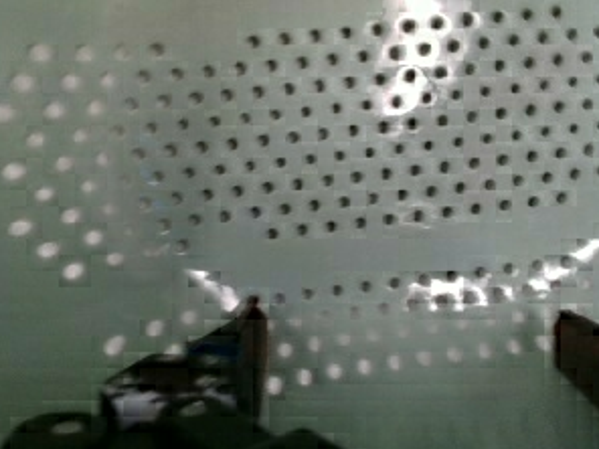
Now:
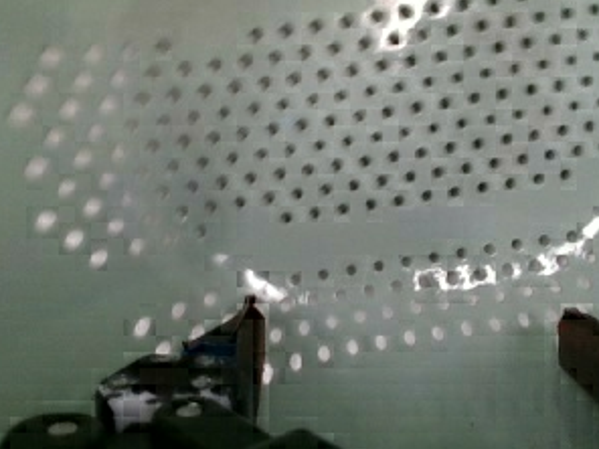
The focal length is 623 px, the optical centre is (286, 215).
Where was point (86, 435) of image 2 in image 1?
on the gripper
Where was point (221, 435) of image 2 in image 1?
on the gripper
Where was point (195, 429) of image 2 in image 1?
on the gripper
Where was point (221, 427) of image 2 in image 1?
on the gripper
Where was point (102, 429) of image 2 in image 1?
on the gripper
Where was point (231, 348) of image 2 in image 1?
on the gripper
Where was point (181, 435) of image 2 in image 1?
on the gripper
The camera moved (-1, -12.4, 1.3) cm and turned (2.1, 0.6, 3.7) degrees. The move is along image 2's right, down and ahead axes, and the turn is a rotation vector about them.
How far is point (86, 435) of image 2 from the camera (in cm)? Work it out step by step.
In image 1: it moves with the camera, so can't triangulate
Depth by eye ≈ 9.5 cm
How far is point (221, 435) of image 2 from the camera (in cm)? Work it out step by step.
In image 1: it moves with the camera, so can't triangulate
Depth by eye ≈ 9.6 cm
